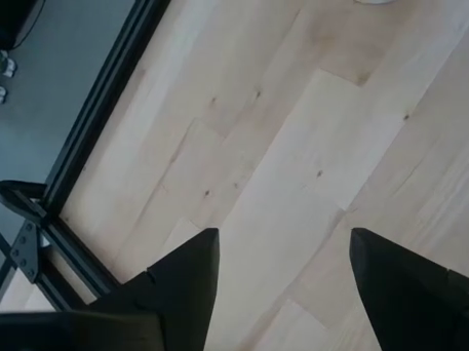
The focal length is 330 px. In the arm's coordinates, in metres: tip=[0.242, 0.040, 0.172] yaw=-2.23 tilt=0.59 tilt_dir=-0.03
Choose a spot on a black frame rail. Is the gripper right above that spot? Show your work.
Black frame rail: pixel (36, 200)
Going straight down, the gripper lands at: (352, 234)
Gap right in the picture ≈ -0.395 m
Gap up in the picture ≈ 0.043 m
Picture right, in the arm's axes = (cos(yaw), sin(yaw)) = (cos(-2.23), sin(-2.23)) = (-0.612, -0.790)
Picture up, in the arm's axes = (-sin(yaw), cos(yaw)) = (0.790, -0.612)
Move = gap right × picture right + gap up × picture up = -0.395 × (-0.612, -0.790) + 0.043 × (0.790, -0.612) = (0.276, 0.286) m
Target = tip + move = (0.242, 0.040) + (0.276, 0.286) = (0.518, 0.326) m
Distance to move = √(0.276² + 0.286²) = 0.397 m
Lined up (within 0.02 m)? 0.397 ≥ 0.02, so no
